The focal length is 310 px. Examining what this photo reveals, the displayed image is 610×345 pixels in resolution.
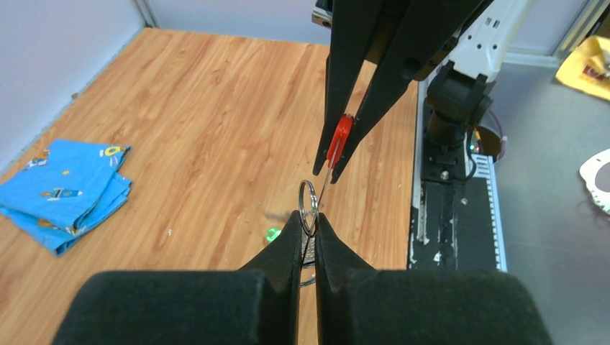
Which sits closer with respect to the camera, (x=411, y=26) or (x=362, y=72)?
(x=411, y=26)

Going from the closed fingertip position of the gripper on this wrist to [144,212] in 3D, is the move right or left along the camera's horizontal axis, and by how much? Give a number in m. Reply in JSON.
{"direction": "left", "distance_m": 0.264}

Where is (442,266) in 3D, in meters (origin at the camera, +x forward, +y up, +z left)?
(0.429, -0.126, -0.183)

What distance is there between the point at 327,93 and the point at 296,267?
0.304ft

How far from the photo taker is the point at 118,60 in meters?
0.738

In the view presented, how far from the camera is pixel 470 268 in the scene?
1.383 feet

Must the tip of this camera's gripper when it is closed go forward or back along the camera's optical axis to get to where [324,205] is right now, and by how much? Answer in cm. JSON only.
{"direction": "forward", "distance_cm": 34.1}

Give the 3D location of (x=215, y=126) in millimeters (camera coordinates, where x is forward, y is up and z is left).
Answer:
(599, 96, 183)

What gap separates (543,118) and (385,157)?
0.319 meters

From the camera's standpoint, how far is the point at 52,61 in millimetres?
628

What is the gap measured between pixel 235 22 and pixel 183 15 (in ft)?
0.487

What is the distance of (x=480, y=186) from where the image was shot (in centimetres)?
49.5

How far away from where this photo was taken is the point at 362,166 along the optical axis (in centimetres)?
53.1

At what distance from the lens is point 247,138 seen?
577 mm

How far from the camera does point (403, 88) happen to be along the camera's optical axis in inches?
5.40

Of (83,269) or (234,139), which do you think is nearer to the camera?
(83,269)

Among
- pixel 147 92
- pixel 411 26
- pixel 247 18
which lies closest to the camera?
pixel 411 26

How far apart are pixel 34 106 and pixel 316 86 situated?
563 mm

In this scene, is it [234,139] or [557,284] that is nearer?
[557,284]

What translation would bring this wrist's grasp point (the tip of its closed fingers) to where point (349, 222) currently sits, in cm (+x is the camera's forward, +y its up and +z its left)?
(32.3, -5.3, -6.1)

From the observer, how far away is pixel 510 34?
15.38 inches

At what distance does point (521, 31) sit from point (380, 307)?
2.751 ft

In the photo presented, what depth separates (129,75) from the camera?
0.699m

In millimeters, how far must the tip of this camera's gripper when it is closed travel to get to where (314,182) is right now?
365

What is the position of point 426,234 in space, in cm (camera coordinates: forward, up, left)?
(45.6, -8.7, -17.1)

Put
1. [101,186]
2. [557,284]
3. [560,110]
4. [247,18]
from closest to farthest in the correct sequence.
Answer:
[557,284], [101,186], [560,110], [247,18]

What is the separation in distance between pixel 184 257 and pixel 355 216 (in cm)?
26.0
